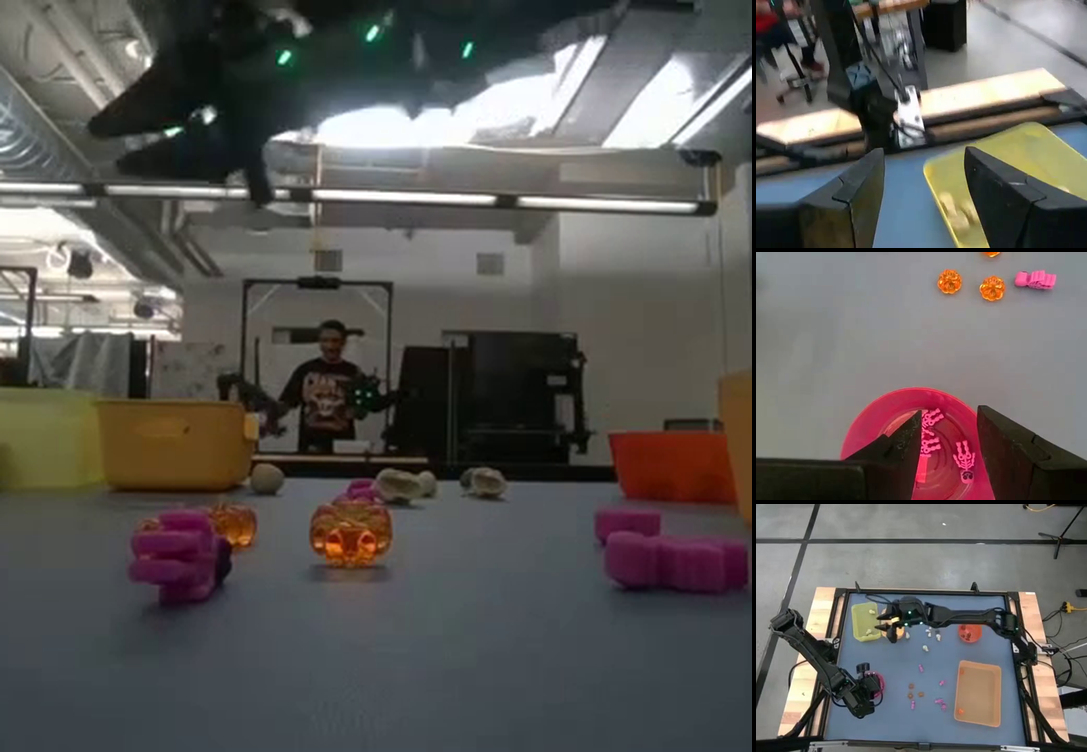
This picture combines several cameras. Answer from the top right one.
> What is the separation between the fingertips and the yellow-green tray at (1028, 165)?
About 30.4 cm straight-line.
